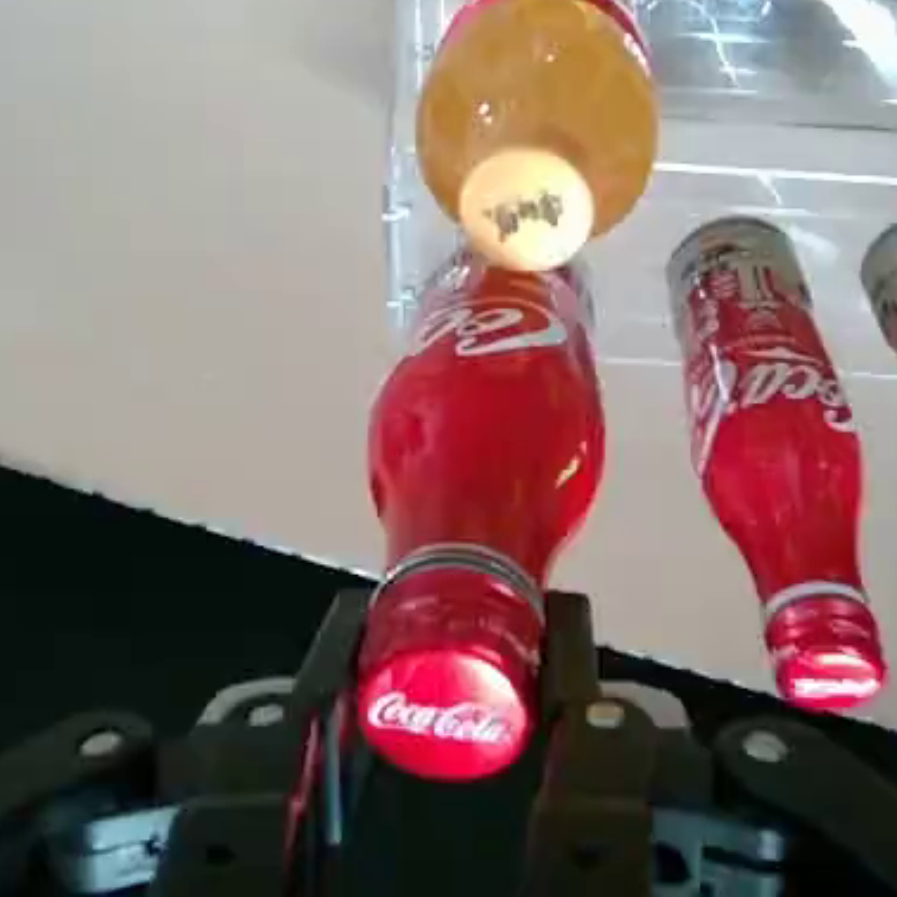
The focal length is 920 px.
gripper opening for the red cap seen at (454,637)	2 cm
